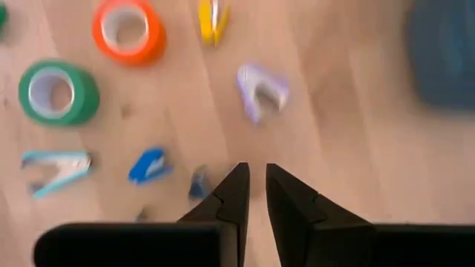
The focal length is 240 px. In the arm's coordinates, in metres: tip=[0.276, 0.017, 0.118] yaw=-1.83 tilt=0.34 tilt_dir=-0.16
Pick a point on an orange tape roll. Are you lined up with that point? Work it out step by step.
Orange tape roll: pixel (111, 18)
Where the gripper would land: (251, 148)
Offset right in the image ≈ -0.130 m
Offset up in the image ≈ 0.121 m
Image right, in the arm's axes = (cos(yaw), sin(yaw)) = (cos(-1.83), sin(-1.83)) = (-0.256, -0.967)
Image up, in the arm's axes = (-sin(yaw), cos(yaw)) = (0.967, -0.256)
Move = offset right × image right + offset up × image up = -0.130 × (-0.256, -0.967) + 0.121 × (0.967, -0.256) = (0.150, 0.095) m
New position = tip + move = (0.276, 0.017) + (0.150, 0.095) = (0.426, 0.112) m
Length of the move = √(0.150² + 0.095²) = 0.178 m
Lined up (within 0.02 m)? 0.178 ≥ 0.02, so no
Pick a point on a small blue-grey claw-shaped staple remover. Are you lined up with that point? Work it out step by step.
Small blue-grey claw-shaped staple remover: pixel (71, 162)
Where the gripper would land: (251, 148)
Offset right in the image ≈ -0.174 m
Offset up in the image ≈ -0.014 m
Image right, in the arm's axes = (cos(yaw), sin(yaw)) = (cos(-1.83), sin(-1.83)) = (-0.256, -0.967)
Image up, in the arm's axes = (-sin(yaw), cos(yaw)) = (0.967, -0.256)
Move = offset right × image right + offset up × image up = -0.174 × (-0.256, -0.967) + (-0.014) × (0.967, -0.256) = (0.031, 0.172) m
New position = tip + move = (0.276, 0.017) + (0.031, 0.172) = (0.307, 0.189) m
Length of the move = √(0.031² + 0.172²) = 0.175 m
Lined up (within 0.02 m)? 0.175 ≥ 0.02, so no
